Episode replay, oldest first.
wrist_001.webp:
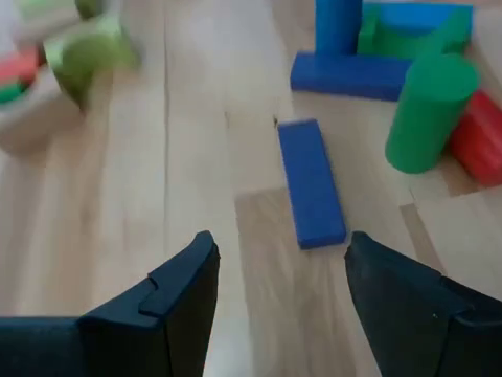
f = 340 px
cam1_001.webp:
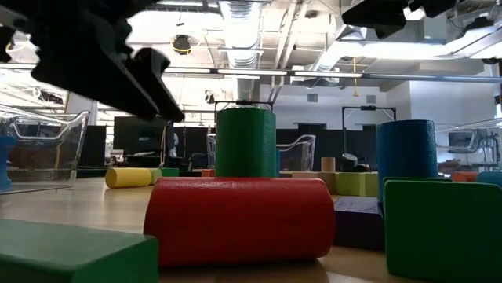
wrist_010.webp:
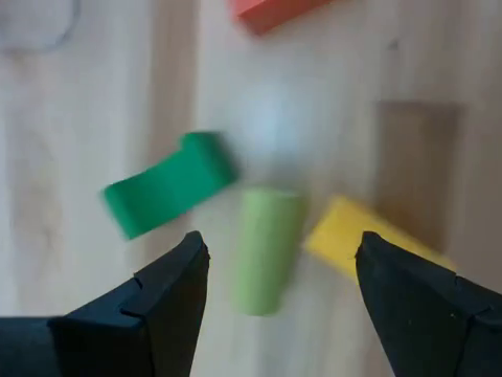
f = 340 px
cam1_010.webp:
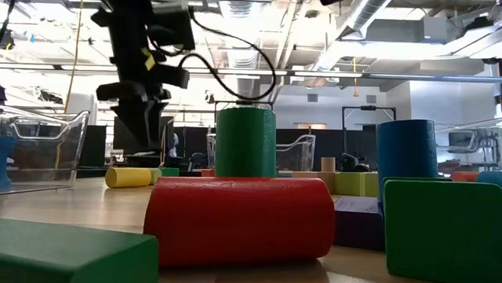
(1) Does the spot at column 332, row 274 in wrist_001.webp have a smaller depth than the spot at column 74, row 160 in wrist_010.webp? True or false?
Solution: true
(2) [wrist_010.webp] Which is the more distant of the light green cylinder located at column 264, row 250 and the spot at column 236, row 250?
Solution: the spot at column 236, row 250
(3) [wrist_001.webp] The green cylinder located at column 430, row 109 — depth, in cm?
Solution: 14.8 centimetres
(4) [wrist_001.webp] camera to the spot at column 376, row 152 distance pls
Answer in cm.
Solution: 20.3 centimetres
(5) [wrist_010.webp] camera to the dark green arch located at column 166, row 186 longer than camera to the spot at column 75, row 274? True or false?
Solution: false
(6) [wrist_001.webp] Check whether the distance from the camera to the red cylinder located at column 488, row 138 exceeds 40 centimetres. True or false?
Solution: false
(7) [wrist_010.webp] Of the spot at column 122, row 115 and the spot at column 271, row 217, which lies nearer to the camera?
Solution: the spot at column 271, row 217
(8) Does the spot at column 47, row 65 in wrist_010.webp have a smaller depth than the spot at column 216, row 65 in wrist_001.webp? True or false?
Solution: true
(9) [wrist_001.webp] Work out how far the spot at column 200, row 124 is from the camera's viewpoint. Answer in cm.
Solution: 23.6 centimetres
